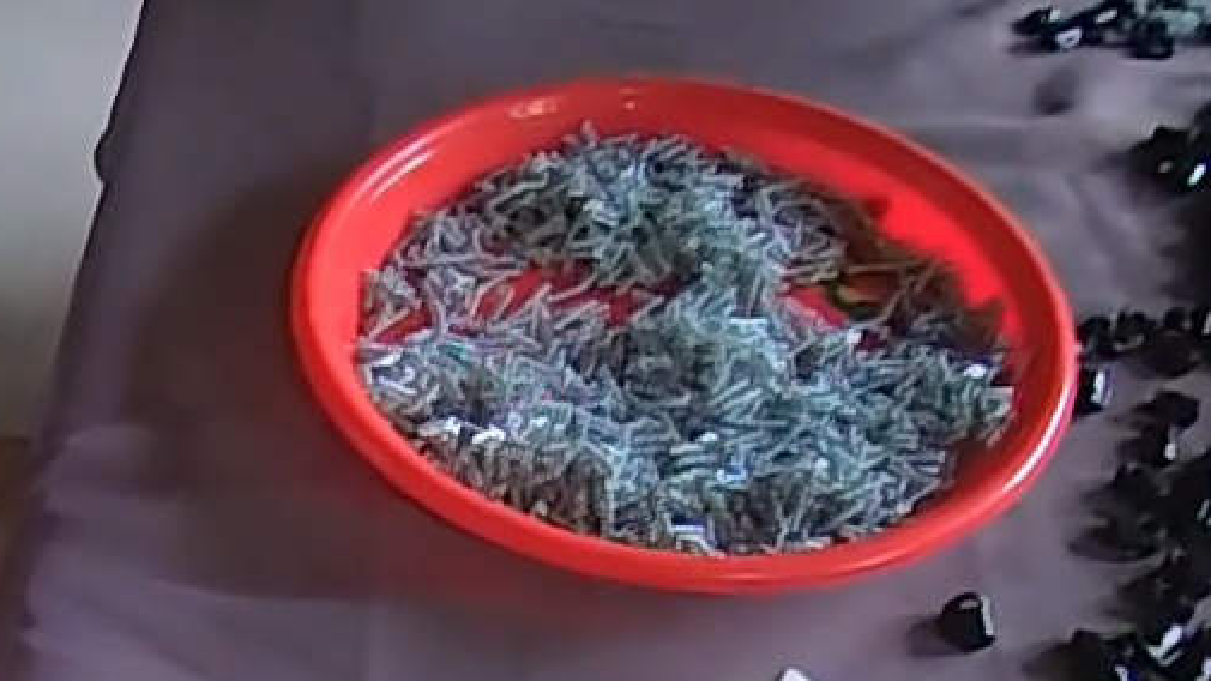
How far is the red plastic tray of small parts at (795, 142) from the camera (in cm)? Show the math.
Opposite edges: (292, 267), (1072, 398)
Actual size ~ 25.5 cm
Apparent size = sqrt((1072 - 292)**2 + (398 - 267)**2) = 791 px
Focal length ~ 1420 px
Depth = focal length * actual size / apparent size = 1420 * 25.5 / 791 = 45.8 cm
